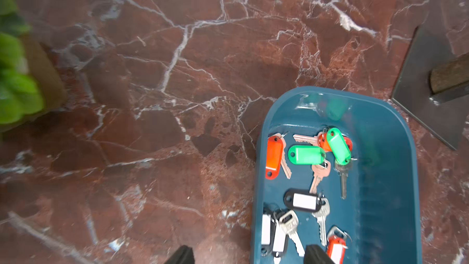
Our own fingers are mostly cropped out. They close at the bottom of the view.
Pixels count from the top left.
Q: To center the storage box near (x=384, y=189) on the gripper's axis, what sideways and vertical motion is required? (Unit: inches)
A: right: 6.3, down: 1.6
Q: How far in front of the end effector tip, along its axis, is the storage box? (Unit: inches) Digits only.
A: 4.2
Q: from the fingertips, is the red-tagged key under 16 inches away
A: yes
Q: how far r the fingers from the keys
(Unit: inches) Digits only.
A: 6.4
